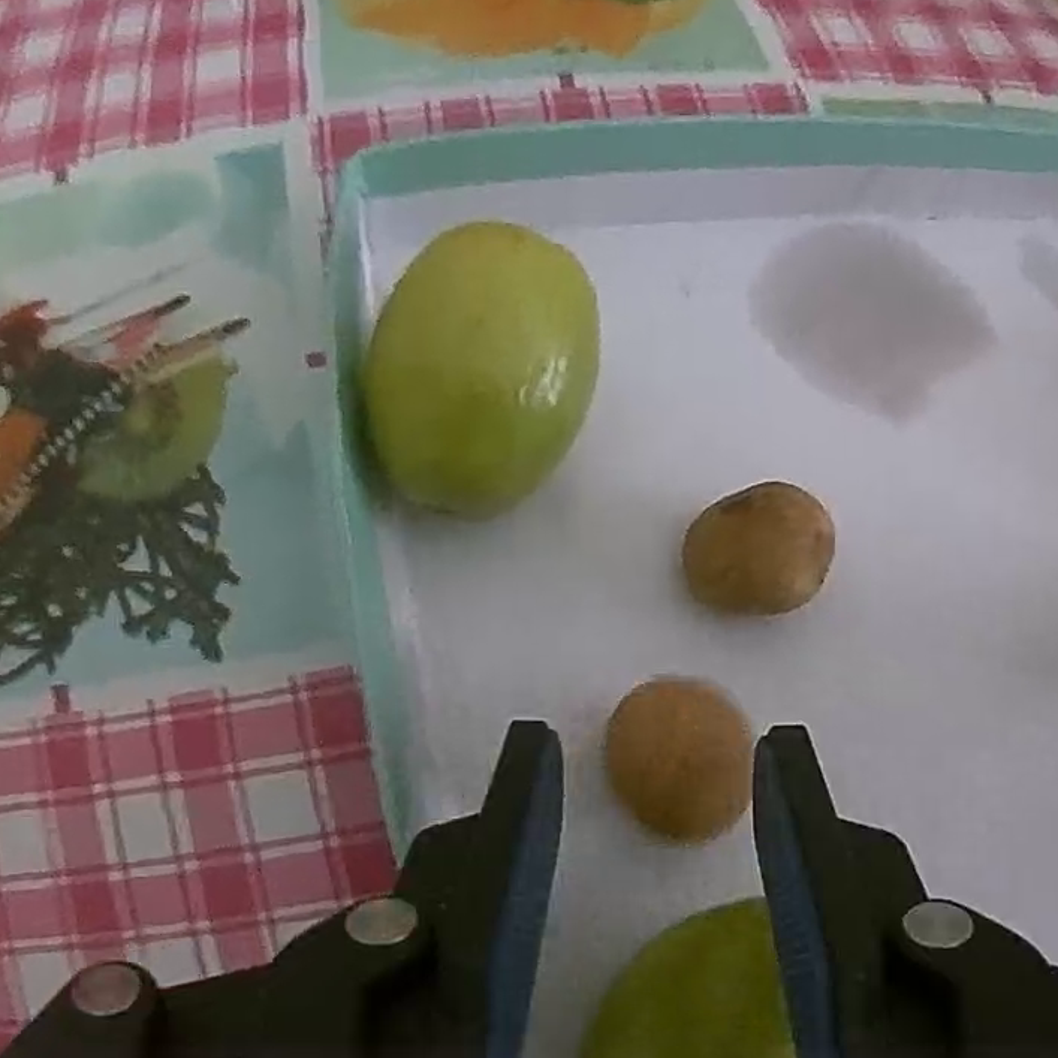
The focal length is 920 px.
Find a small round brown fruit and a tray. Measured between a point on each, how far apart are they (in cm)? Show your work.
Small round brown fruit: at (677, 740), depth ~ 14.8 cm
Tray: at (976, 693), depth ~ 17.3 cm
Gap in the image plane ~ 6.1 cm
Depth gap = 17.3 - 14.8 = 2.5 cm
Total distance = sqrt(gap in the image plane**2 + depth gap**2) = sqrt(6.1**2 + 2.5**2) = 6.6 cm
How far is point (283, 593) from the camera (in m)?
0.157
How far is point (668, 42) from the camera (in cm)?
21.7
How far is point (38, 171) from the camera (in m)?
0.171
